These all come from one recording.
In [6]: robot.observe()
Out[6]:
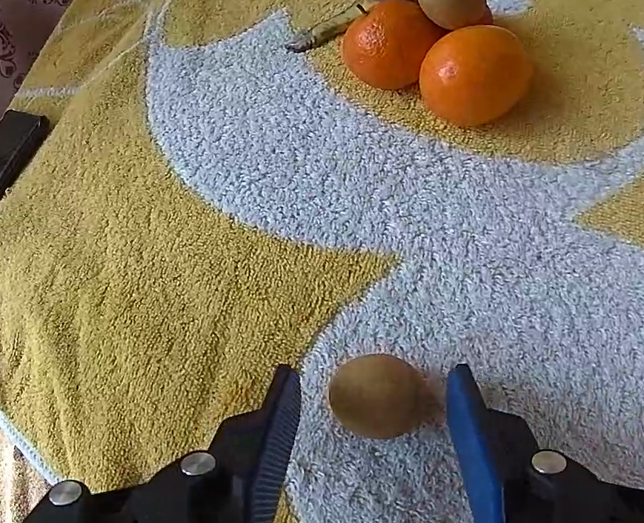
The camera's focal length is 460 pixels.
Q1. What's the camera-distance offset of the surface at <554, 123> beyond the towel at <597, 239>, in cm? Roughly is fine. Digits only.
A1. 2

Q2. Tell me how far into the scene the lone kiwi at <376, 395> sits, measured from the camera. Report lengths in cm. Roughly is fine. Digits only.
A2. 12

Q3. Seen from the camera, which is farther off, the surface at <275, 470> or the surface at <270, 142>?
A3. surface at <270, 142>

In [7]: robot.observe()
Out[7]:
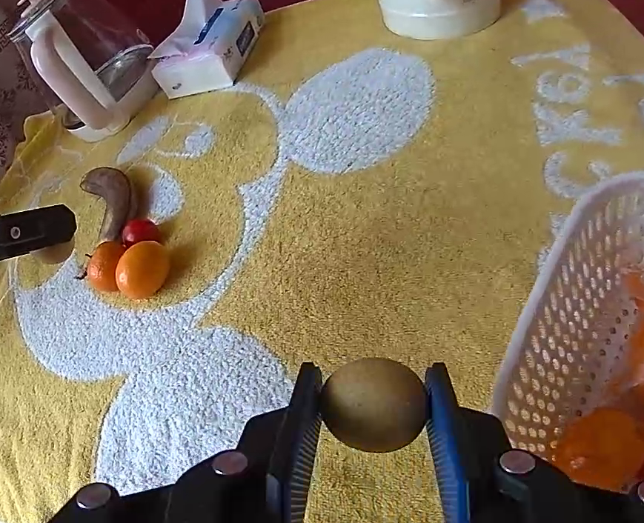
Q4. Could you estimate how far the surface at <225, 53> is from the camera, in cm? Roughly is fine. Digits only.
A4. 43

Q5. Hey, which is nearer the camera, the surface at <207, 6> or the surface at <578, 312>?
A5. surface at <578, 312>

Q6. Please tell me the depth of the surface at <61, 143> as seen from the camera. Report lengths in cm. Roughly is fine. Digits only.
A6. 55

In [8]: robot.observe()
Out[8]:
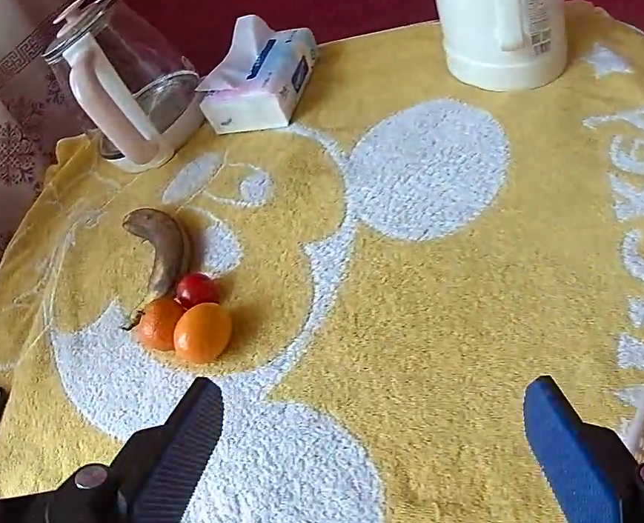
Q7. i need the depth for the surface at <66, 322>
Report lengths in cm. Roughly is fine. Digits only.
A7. 40

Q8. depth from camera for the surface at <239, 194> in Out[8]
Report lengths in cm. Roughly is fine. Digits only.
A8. 40

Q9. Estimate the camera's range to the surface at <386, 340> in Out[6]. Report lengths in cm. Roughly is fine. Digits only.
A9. 15

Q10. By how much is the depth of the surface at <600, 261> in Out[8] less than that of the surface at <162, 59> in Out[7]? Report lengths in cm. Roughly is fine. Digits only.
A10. 19

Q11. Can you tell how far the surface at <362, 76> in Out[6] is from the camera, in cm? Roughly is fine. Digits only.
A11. 18

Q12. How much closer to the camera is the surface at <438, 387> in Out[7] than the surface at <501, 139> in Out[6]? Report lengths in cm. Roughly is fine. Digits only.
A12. 5

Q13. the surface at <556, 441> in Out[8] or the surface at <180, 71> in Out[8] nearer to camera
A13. surface at <556, 441> in Out[8]

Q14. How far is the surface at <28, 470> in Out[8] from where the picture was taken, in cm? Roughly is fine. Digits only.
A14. 31

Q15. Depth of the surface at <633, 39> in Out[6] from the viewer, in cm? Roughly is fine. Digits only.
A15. 16

